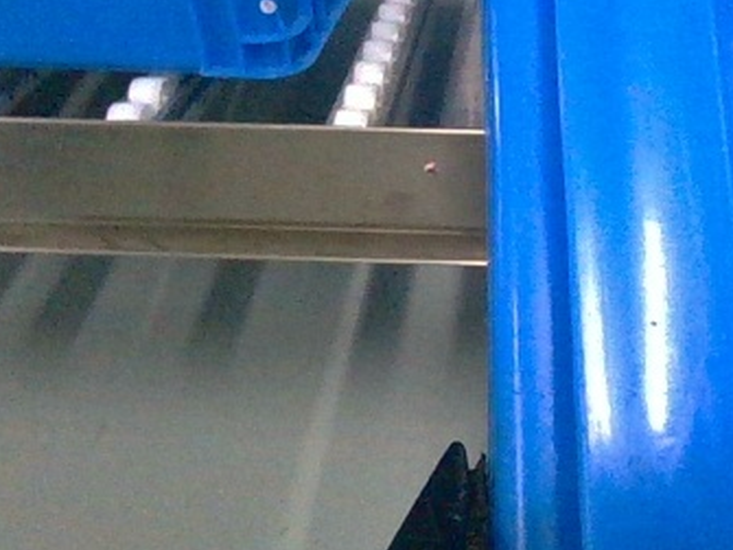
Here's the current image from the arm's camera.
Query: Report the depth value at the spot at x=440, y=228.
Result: I'd say 58.0 cm.
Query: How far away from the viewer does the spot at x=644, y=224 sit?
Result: About 7.5 cm.
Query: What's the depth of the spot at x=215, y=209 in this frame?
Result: Estimated at 59.9 cm.
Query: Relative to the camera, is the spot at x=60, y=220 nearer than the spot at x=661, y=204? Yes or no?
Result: No.
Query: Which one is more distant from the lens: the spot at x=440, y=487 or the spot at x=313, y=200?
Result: The spot at x=313, y=200 is further away.
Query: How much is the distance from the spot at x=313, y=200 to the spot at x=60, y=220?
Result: 17.2 cm
